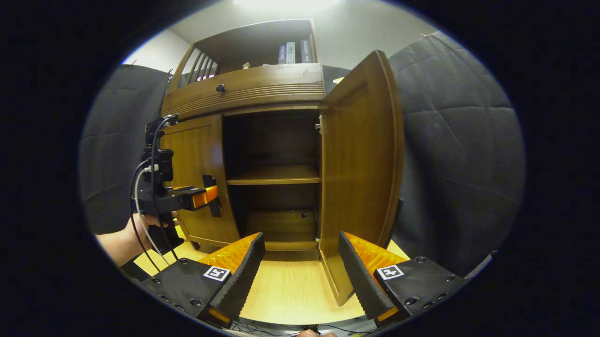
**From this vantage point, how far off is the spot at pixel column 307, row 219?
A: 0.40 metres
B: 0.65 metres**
B

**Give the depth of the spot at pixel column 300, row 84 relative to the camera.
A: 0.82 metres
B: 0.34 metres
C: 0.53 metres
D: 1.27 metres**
B

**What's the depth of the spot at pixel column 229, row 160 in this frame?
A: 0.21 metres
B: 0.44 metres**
B

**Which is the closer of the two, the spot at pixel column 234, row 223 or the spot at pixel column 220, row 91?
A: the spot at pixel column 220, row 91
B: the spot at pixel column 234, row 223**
A

